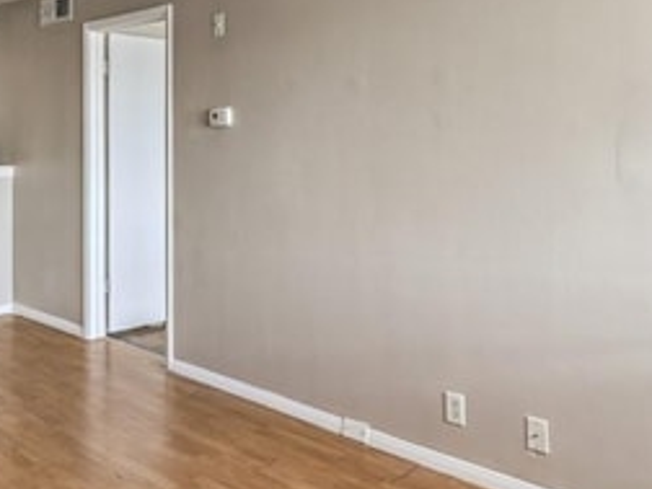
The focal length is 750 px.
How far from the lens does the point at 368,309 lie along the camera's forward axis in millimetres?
3532

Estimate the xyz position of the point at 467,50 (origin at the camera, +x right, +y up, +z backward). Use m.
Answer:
(0.55, 0.79, -3.09)

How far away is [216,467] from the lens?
325 centimetres

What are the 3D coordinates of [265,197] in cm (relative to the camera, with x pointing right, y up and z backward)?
(-33, 25, -386)

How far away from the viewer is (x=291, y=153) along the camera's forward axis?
12.2 ft

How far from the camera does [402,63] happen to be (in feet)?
10.7

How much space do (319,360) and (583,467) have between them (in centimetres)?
122

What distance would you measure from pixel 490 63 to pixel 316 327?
148cm

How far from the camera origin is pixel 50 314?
526 centimetres

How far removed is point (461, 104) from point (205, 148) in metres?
1.56

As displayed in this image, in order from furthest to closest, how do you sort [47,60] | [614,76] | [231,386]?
1. [47,60]
2. [231,386]
3. [614,76]

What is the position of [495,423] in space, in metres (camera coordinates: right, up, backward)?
(0.63, -0.68, -3.20)

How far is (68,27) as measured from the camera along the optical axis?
4.85 meters

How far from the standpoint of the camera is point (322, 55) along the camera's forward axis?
3.53m

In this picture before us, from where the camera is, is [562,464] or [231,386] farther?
[231,386]

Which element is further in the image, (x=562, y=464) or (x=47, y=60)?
(x=47, y=60)

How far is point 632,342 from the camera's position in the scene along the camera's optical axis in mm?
2863

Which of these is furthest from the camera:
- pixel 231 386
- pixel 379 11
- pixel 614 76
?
pixel 231 386

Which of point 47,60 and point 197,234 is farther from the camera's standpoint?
point 47,60

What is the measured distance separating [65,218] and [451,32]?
3.09 m

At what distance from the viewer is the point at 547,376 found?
3.05 meters

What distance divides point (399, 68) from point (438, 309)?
3.38ft

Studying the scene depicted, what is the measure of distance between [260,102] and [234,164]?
0.38 m
